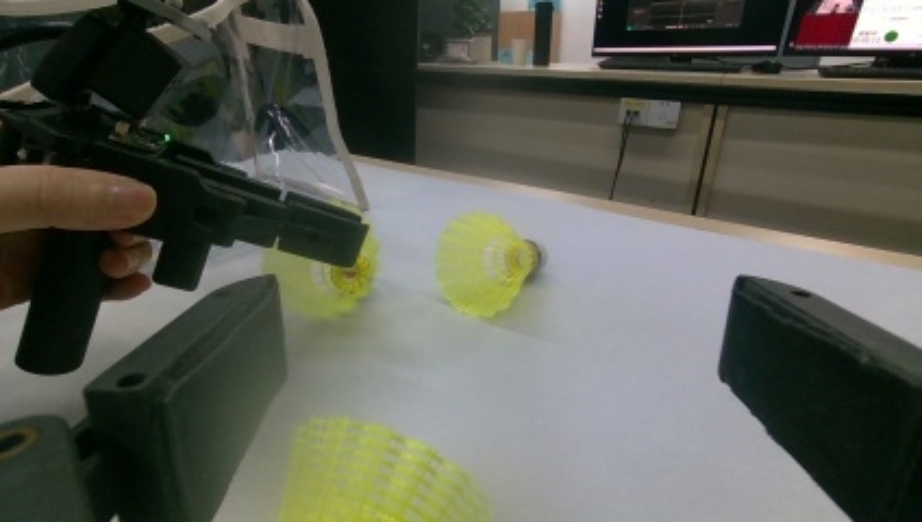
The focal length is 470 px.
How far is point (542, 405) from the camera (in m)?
0.221
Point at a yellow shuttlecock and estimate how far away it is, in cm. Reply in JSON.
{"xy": [488, 259], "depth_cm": 32.2}
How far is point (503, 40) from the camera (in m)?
2.091
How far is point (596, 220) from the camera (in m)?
0.447
